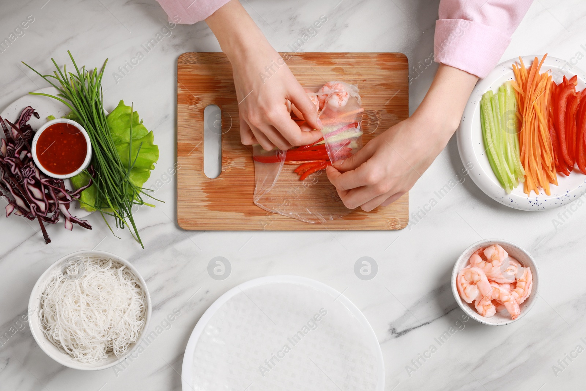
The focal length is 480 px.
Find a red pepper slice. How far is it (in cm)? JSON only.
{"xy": [562, 122], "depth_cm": 63.5}
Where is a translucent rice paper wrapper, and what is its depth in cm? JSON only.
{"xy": [316, 184], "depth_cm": 66.5}
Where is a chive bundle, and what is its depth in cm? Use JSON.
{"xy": [102, 143], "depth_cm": 61.5}
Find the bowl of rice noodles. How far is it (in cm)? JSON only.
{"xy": [90, 310], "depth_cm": 60.7}
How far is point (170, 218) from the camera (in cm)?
67.0
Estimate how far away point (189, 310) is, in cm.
66.7
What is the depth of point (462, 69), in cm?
59.0
